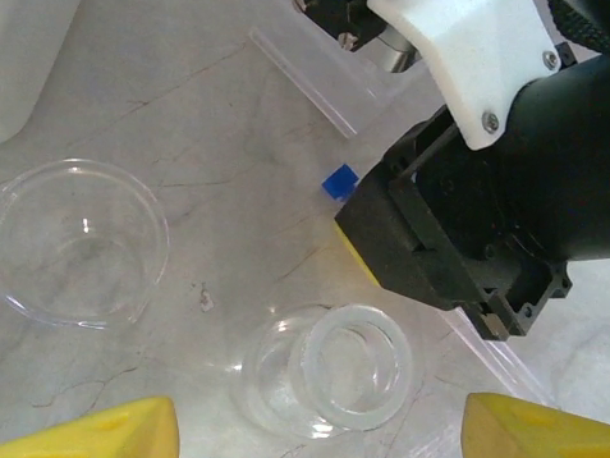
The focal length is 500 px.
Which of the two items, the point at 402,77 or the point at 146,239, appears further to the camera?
the point at 402,77

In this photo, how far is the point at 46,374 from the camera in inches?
7.14

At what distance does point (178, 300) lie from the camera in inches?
8.04

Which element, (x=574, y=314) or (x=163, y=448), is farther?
(x=574, y=314)

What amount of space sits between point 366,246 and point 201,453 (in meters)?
0.10

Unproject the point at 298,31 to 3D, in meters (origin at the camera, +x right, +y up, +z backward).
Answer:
(-0.003, 0.103, -0.262)

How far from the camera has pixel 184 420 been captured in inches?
7.55

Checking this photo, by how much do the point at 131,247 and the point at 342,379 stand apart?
0.10 metres

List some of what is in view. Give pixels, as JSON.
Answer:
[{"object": "small clear round flask", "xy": [330, 370]}, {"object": "tiny clear beaker", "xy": [77, 242]}]

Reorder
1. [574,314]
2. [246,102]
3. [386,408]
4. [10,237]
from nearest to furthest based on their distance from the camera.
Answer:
[386,408]
[10,237]
[246,102]
[574,314]

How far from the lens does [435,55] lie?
132 mm

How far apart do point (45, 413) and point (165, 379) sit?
42 millimetres

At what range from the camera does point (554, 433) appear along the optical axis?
0.234ft

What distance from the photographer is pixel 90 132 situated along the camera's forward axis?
0.697ft

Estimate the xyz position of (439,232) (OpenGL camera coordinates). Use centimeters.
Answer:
(3.6, -0.1, -13.3)

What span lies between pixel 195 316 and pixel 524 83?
0.15m

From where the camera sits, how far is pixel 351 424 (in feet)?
0.44

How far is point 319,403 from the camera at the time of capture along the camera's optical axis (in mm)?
132
